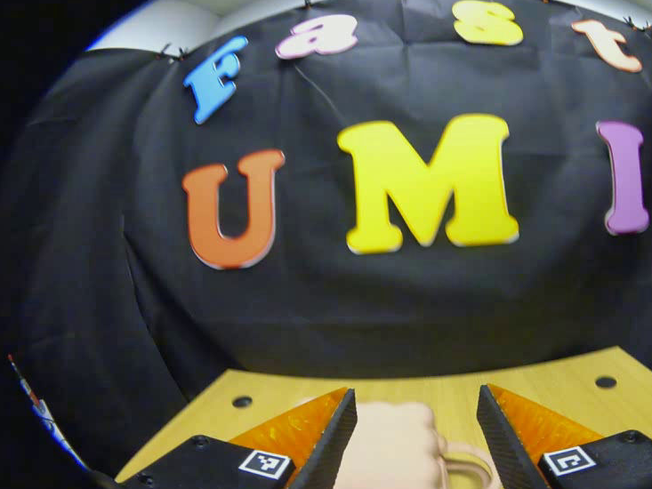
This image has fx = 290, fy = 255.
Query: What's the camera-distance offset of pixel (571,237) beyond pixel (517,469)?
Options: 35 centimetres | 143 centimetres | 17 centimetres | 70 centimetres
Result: 35 centimetres
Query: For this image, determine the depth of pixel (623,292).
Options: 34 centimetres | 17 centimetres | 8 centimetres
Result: 34 centimetres
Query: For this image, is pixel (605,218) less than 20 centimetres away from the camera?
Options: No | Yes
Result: No
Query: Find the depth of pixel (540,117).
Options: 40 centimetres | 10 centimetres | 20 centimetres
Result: 40 centimetres
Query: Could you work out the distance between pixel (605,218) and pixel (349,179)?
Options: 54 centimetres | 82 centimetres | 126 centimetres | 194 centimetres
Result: 54 centimetres
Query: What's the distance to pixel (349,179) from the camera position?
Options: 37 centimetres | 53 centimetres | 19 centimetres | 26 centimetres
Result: 53 centimetres
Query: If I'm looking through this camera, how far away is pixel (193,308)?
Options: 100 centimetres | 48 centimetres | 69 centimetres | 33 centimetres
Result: 69 centimetres
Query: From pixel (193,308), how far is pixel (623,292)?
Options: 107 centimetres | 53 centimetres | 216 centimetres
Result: 107 centimetres
